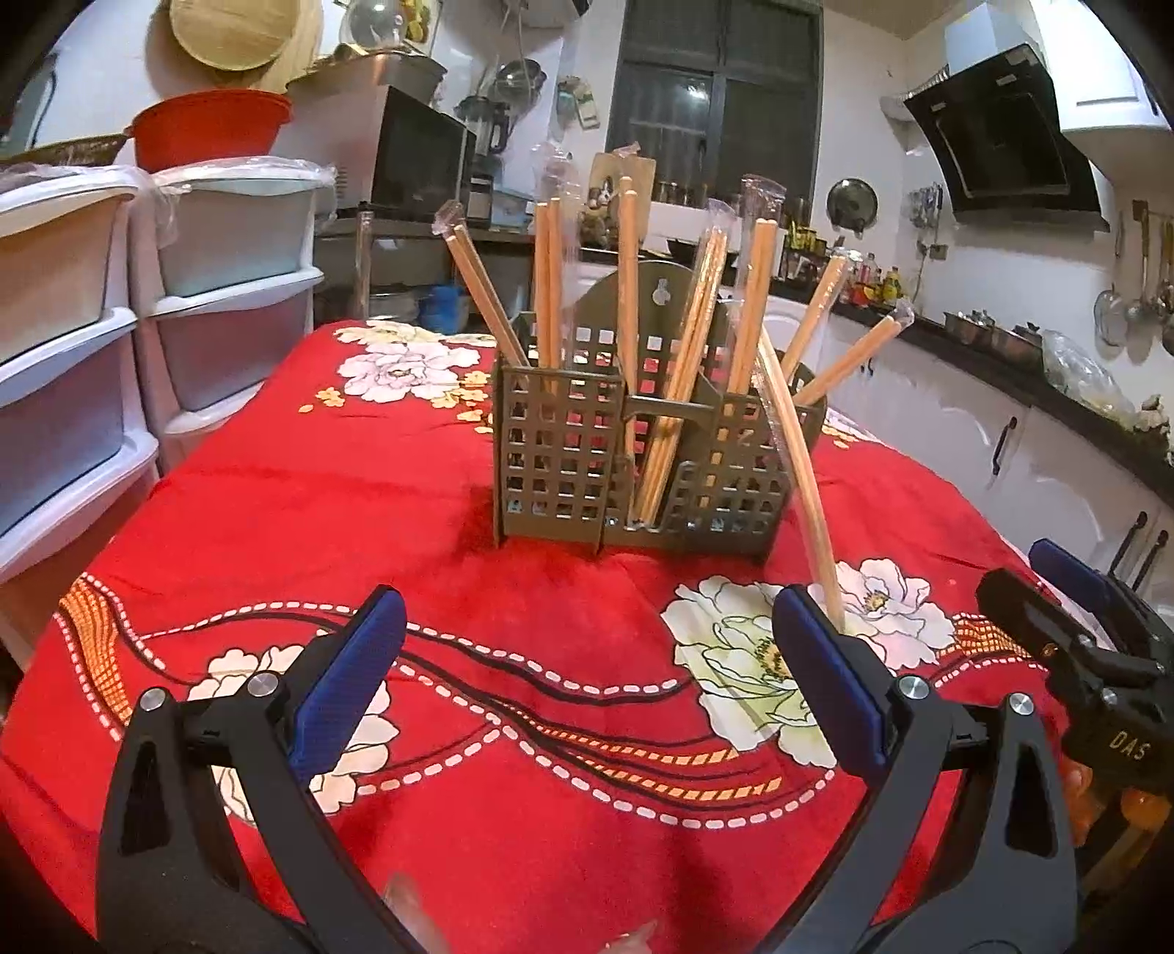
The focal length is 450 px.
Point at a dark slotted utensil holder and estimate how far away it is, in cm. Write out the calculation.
Pixel: (564, 481)
Edges: (493, 399), (765, 413)
Size in the image = √((765 - 493)² + (413 - 399)²) = 272 px
True size ≈ 14.1 cm
Distance from the camera = focal length · true size / size in the image = 450 · 14.1 / 272 = 23.3 cm
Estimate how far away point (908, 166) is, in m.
1.566
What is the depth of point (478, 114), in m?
1.011
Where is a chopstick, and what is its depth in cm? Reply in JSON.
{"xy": [764, 230], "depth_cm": 17.9}
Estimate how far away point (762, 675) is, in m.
0.187
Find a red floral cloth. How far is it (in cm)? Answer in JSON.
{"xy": [588, 750], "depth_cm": 14.8}
